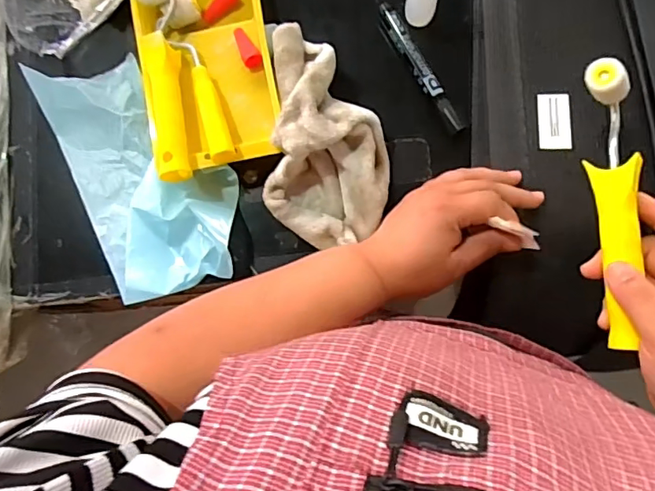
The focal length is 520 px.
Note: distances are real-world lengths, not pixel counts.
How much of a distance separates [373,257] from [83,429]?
0.226 metres

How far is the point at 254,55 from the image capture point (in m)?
0.470

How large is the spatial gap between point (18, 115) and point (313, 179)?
0.298 m

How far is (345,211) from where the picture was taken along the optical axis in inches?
17.82

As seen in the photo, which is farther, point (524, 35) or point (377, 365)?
point (524, 35)

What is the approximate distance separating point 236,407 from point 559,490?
0.129 metres

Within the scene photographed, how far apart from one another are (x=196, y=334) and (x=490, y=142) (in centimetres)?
29.6

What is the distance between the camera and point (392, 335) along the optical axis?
0.916ft

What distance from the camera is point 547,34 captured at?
456 mm

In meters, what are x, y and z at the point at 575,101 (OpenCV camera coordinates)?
(0.214, -0.125, 0.441)

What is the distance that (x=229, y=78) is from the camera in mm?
479

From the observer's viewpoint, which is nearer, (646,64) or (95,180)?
(646,64)

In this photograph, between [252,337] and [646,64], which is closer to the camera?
[252,337]

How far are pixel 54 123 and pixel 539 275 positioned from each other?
0.461 m

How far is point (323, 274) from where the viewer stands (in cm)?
40.1

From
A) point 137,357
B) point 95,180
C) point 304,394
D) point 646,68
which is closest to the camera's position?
point 304,394

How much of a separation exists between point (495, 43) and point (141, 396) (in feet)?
1.357

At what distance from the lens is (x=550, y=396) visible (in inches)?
10.73

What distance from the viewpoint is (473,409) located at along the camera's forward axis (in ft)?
0.763

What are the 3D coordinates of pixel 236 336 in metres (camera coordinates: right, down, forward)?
(-0.063, 0.062, 0.364)

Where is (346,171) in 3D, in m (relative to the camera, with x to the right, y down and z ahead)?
(0.016, -0.065, 0.447)

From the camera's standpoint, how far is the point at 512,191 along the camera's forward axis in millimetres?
415

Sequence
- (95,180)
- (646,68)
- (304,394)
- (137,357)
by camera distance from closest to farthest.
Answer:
1. (304,394)
2. (137,357)
3. (646,68)
4. (95,180)
